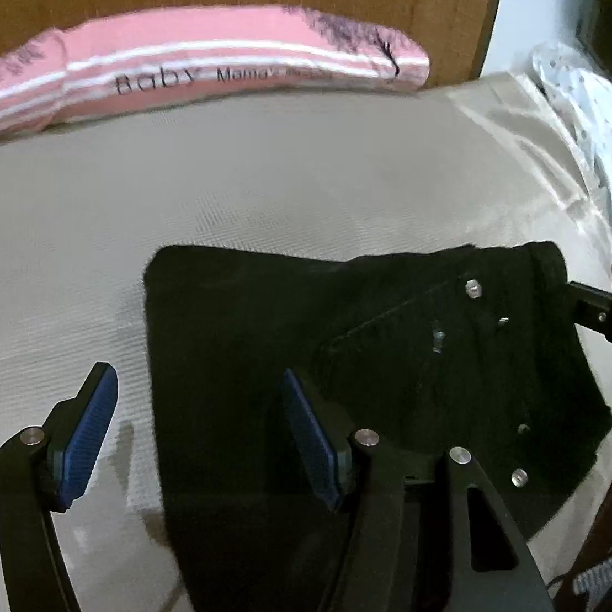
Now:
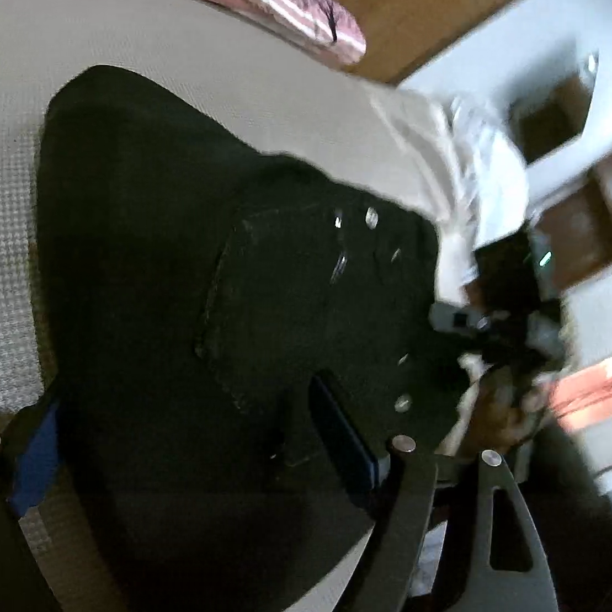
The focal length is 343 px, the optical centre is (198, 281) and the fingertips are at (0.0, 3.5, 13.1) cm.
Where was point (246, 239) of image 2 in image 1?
[331, 368]
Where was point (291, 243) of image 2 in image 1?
[380, 354]
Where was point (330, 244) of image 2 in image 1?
[423, 340]
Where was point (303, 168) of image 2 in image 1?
[387, 266]
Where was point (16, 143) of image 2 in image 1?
[125, 313]
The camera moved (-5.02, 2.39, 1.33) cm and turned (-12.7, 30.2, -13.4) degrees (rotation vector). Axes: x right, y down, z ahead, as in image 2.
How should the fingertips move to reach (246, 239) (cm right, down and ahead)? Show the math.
In image 1: (331, 368)
Lens distortion: large, but it mostly cancels out here
With the camera's turn undone = (331, 368) rotated by (12.7, -30.2, 13.4) degrees = (130, 293)
Disparity in x = 130 - 246 = -116 px
Pixels from centre = 130 - 198 = -68 px
Depth = (focal length * move right - pixels from centre * move ahead) / disparity = (343 * (-5.02) - (-68) * 1.33) / (-116) = (-1721.86 - (-90.44)) / (-116) = -1631.42 / (-116) = 14.1 cm
Right of the camera = (x - centre x) * depth / focal length = (246 - 198) * 14.1 / 343 = 2.0 cm
Down from the camera = (y - centre y) * depth / focal length = (239 - 281) * 14.1 / 343 = -1.7 cm
Offset = (right, down, depth) - fingertips = (2.0, -1.7, 14.1) - (0.0, 3.5, 13.1) = (2.0, -5.2, 1.0) cm
Would the fingertips close on that exact spot? no
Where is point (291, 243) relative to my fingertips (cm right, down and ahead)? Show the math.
In image 1: (380, 354)
Lens distortion: too large to triangulate
Depth by eye: about 15.7 cm
Right of the camera: about 4.4 cm
Down from the camera: about -1.8 cm
Offset = (right, down, depth) - fingertips = (4.4, -1.8, 15.7) - (0.0, 3.5, 13.1) = (4.4, -5.3, 2.6) cm
Would the fingertips close on that exact spot? no
